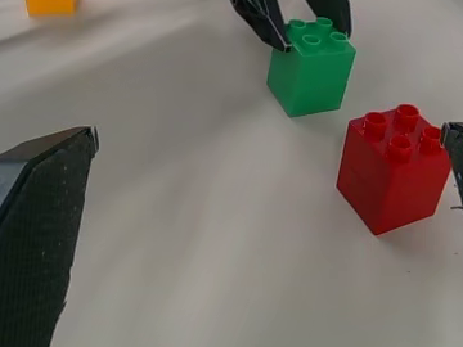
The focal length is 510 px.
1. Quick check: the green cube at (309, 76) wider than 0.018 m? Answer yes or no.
yes
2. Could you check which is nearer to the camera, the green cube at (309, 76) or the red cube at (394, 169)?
the red cube
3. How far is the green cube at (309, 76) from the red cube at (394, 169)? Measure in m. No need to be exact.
0.08 m
